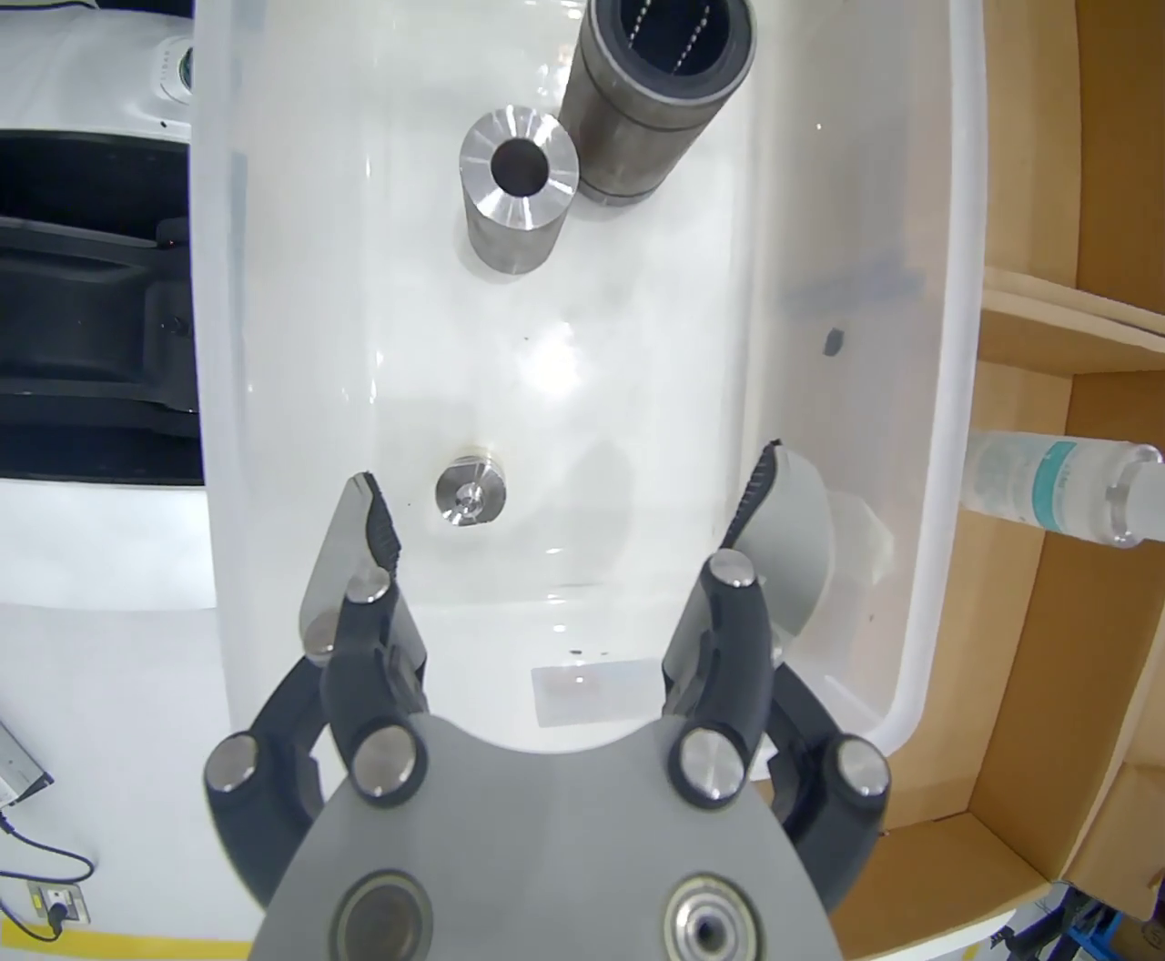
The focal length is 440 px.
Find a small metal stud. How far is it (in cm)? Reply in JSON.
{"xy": [469, 492], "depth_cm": 15.8}
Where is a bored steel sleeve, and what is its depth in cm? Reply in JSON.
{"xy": [519, 186], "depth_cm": 14.2}
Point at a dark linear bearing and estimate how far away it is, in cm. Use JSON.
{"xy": [655, 91], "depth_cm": 12.0}
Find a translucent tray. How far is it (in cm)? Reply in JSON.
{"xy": [947, 273], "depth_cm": 11.1}
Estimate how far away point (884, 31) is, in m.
0.123
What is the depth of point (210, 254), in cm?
8.7
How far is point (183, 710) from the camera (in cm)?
79.5
